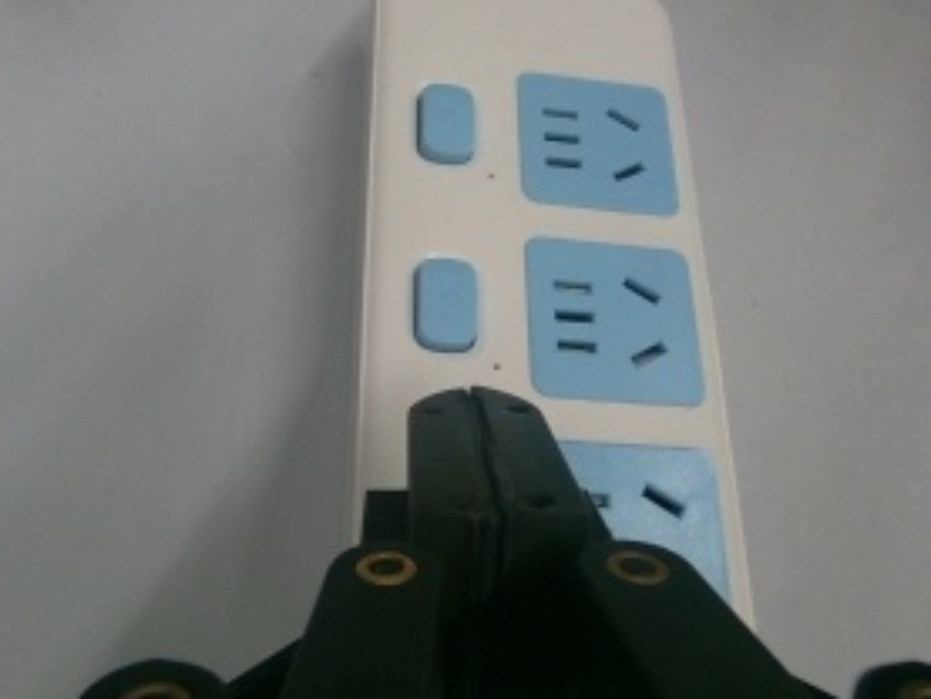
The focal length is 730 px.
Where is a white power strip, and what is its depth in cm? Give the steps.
Position in the image: (394, 220)
Opposite edges: (364, 310), (710, 310)
Apparent size = 710 − 364 = 346 px
Physical size ≈ 6.9 cm
Distance = focal length × physical size ÷ apparent size = 730 × 6.9 ÷ 346 = 14.6 cm
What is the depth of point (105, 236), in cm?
16.5
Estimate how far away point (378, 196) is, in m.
0.145
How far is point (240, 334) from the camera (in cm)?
16.1
